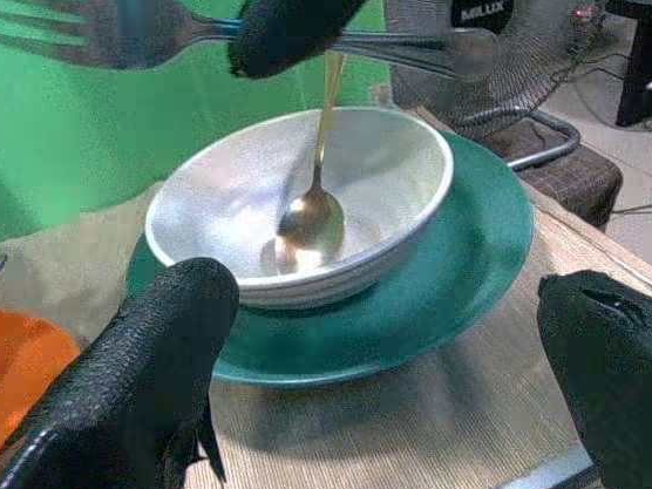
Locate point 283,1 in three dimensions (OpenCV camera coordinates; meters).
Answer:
(-0.013, -0.073, 0.144)

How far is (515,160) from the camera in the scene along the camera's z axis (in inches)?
33.12

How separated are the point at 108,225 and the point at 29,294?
0.248ft

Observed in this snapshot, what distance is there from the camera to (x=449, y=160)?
224 mm

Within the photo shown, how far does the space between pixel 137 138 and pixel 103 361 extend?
356 mm

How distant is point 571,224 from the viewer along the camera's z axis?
0.27 m

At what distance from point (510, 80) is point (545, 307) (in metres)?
0.84

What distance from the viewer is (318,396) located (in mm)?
218

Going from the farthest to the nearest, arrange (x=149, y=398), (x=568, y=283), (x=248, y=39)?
(x=248, y=39) > (x=568, y=283) > (x=149, y=398)

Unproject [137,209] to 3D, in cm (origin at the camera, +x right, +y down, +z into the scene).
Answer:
(-15.1, -2.8, 39.2)

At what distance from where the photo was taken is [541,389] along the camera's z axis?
0.20 metres

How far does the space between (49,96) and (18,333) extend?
0.556ft

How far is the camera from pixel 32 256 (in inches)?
14.59

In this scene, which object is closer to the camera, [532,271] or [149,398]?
[149,398]

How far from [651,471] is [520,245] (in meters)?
0.17

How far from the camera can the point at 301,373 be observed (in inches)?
8.19

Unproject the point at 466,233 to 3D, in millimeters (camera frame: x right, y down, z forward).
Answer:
(77, -6, 262)

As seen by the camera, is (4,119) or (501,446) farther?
(4,119)

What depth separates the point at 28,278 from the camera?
1.143 ft

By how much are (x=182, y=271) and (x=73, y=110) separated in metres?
0.34

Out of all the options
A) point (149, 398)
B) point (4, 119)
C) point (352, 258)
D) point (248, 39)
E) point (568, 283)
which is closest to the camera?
point (149, 398)

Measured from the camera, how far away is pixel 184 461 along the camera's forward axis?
7.4 cm

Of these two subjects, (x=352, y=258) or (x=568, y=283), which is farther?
(x=352, y=258)
